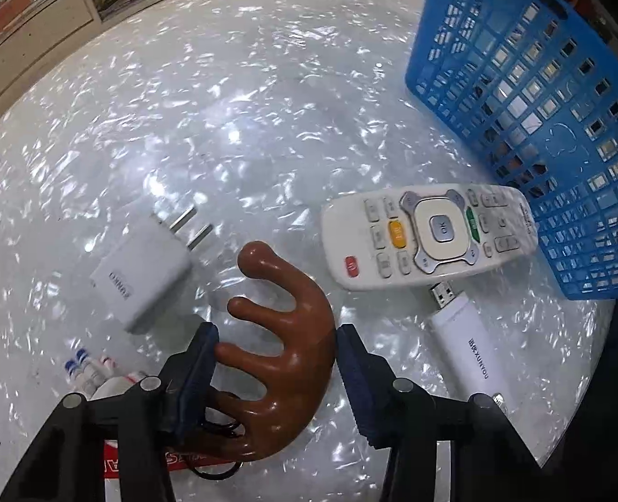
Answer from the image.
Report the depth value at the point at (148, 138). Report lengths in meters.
The camera is 0.155 m from the point at (148, 138).
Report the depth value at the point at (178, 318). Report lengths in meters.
The camera is 0.131 m from the point at (178, 318).
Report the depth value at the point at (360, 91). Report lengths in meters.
The camera is 0.182 m from the point at (360, 91).
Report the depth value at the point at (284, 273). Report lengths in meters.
The camera is 0.125 m from the point at (284, 273).
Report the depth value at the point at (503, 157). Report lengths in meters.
The camera is 0.155 m from the point at (503, 157).
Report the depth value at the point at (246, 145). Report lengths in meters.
The camera is 0.160 m from the point at (246, 145).
